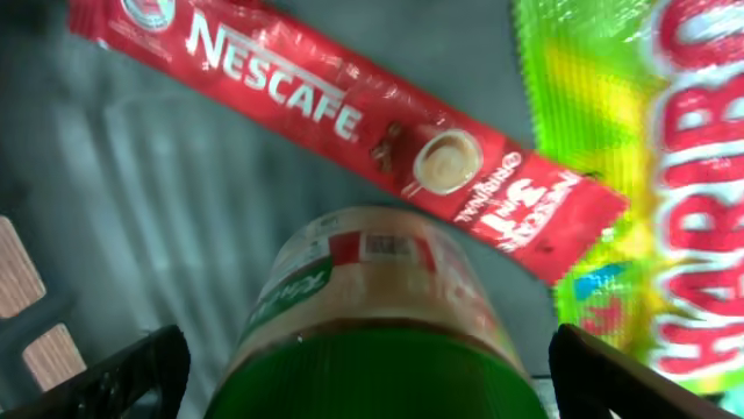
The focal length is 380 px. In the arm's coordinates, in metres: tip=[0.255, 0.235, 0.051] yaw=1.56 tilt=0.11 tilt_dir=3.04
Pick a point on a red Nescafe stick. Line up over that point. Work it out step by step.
Red Nescafe stick: pixel (337, 116)
Spot straight below the gripper: (369, 276)
Gap right in the image ≈ -0.010 m
Gap up in the image ≈ 0.054 m
Image right, in the arm's axes = (cos(yaw), sin(yaw)) = (cos(1.56), sin(1.56)) = (0.011, 1.000)
Image up, in the arm's axes = (-sin(yaw), cos(yaw)) = (-1.000, 0.011)
Move = gap right * image right + gap up * image up = -0.010 * (0.011, 1.000) + 0.054 * (-1.000, 0.011) = (-0.054, -0.009) m
Target = tip + move = (0.255, 0.235) + (-0.054, -0.009) = (0.201, 0.226) m
Length of the move = sqrt((-0.054)^2 + (-0.009)^2) = 0.055 m
Lined up already (within 0.02 m)? 0.055 >= 0.02, so no
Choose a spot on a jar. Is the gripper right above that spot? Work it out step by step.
Jar: pixel (370, 279)
Spot straight below the gripper: (369, 276)
Gap right in the image ≈ 0.000 m
Gap up in the image ≈ 0.026 m
Image right, in the arm's axes = (cos(yaw), sin(yaw)) = (cos(1.56), sin(1.56)) = (0.011, 1.000)
Image up, in the arm's axes = (-sin(yaw), cos(yaw)) = (-1.000, 0.011)
Move = gap right * image right + gap up * image up = 0.000 * (0.011, 1.000) + 0.026 * (-1.000, 0.011) = (-0.026, 0.000) m
Target = tip + move = (0.255, 0.235) + (-0.026, 0.000) = (0.229, 0.235) m
Length of the move = sqrt((-0.026)^2 + 0.000^2) = 0.026 m
Lined up (within 0.02 m)? 0.026 >= 0.02, so no
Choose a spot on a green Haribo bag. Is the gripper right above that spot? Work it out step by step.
Green Haribo bag: pixel (669, 176)
Spot straight below the gripper: (369, 276)
Gap right in the image ≈ 0.077 m
Gap up in the image ≈ 0.041 m
Image right, in the arm's axes = (cos(yaw), sin(yaw)) = (cos(1.56), sin(1.56)) = (0.011, 1.000)
Image up, in the arm's axes = (-sin(yaw), cos(yaw)) = (-1.000, 0.011)
Move = gap right * image right + gap up * image up = 0.077 * (0.011, 1.000) + 0.041 * (-1.000, 0.011) = (-0.040, 0.077) m
Target = tip + move = (0.255, 0.235) + (-0.040, 0.077) = (0.215, 0.312) m
Length of the move = sqrt((-0.040)^2 + 0.077^2) = 0.087 m
Lined up (within 0.02 m)? 0.087 >= 0.02, so no
